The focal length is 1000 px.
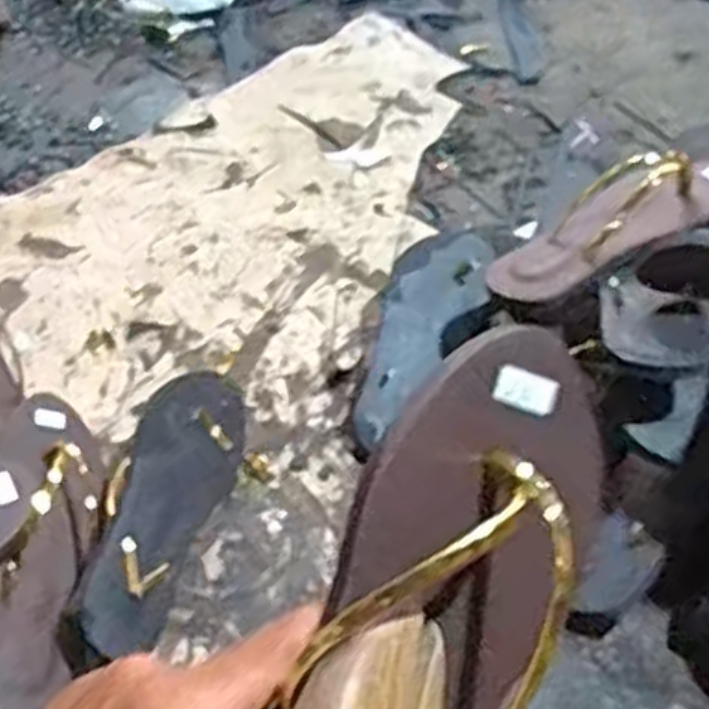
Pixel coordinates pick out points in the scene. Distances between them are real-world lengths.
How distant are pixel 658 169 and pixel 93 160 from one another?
1.906ft

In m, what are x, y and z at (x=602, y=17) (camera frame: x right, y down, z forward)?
(0.316, -0.432, 1.292)

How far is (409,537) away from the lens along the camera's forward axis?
0.363 m

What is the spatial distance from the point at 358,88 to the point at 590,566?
2.053 ft

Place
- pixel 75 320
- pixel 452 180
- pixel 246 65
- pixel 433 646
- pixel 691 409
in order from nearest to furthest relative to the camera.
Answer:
pixel 433 646, pixel 691 409, pixel 75 320, pixel 452 180, pixel 246 65

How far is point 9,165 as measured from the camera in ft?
3.408

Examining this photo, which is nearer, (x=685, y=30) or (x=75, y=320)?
(x=75, y=320)

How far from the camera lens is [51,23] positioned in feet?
3.981

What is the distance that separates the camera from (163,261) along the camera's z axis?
0.949 metres

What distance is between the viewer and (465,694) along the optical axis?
379 millimetres

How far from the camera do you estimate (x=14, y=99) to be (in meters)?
1.103

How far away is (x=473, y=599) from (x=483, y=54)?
96.5 cm

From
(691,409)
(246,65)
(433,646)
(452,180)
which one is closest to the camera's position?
(433,646)

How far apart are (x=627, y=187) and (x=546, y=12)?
23.20 inches

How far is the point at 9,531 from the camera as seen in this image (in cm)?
67.9

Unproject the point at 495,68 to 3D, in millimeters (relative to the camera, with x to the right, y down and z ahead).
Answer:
(170, -345, 1207)

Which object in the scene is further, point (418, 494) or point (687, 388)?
point (687, 388)

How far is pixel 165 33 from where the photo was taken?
122.1 centimetres

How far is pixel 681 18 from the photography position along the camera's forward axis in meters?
1.297

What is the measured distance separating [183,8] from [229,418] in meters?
0.673

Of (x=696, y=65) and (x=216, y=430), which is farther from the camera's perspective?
(x=696, y=65)

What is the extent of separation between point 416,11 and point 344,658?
110.1 centimetres

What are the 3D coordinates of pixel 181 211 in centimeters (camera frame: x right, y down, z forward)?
(-17.4, -14.4, 99.4)
